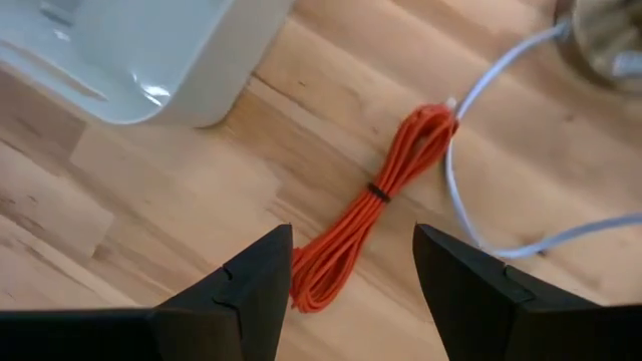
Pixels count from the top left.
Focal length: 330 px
Query: Tell me if the surface at (391, 302) is beyond 10 centimeters from the camera. Yes or no?
Result: Yes.
Query: does the surface at (31, 276) sit further than 35 centimeters away from the lens
Yes or no?
Result: No.
Query: distance the surface at (199, 134) and the surface at (41, 92)
Report lengths in centimetres.
Result: 11.6
Query: Does the surface at (604, 237) sit beyond the 42 centimeters mark from the camera? Yes or no?
Result: No.
Query: Is it the case that the surface at (41, 92) is closer to the camera than the surface at (452, 115)? Yes or no?
Result: No.
Query: What's the depth of the surface at (162, 256) in this frame? Report lengths in centimetres.
Result: 22.1
Query: From the camera, how far is the surface at (199, 134)? Report lengths in centimetres.
Result: 21.8
